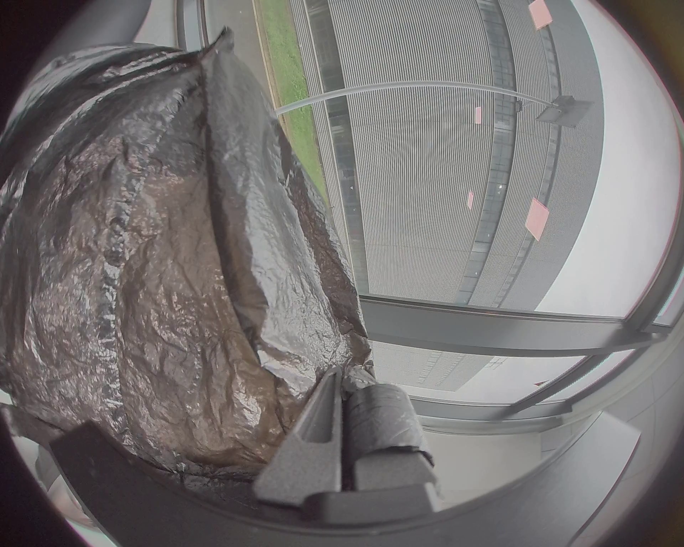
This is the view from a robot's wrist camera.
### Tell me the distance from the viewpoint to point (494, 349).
I'd say 51.7cm.

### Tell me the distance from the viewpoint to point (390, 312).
I'd say 70.3cm.

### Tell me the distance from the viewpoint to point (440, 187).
I'd say 42.0cm.

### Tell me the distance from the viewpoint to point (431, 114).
I'd say 31.2cm.

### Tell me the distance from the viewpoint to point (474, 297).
I'd say 62.4cm.

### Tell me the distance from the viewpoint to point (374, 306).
I'd say 73.6cm.

